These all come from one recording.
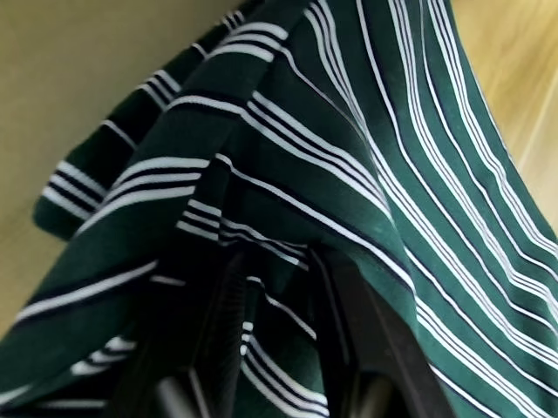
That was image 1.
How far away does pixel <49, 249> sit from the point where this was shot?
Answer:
8.3 cm.
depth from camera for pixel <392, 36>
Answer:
13.2 cm.
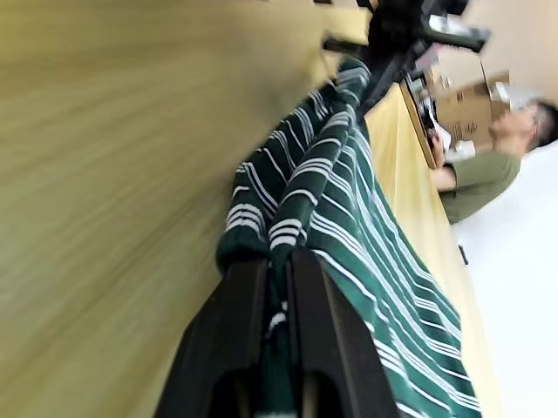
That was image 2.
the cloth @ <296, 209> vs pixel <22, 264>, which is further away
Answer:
The cloth @ <296, 209>.
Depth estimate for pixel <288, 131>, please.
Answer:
15.8 cm.
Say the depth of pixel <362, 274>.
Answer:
12.9 cm.
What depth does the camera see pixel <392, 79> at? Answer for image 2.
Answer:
20.9 cm.
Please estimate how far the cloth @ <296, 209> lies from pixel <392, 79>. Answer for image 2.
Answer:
17.0 cm.
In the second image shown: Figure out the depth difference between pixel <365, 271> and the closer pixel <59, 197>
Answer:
6.2 cm.
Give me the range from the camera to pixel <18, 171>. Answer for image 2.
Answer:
6.3 cm.
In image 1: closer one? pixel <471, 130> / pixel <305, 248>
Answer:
Pixel <305, 248>.
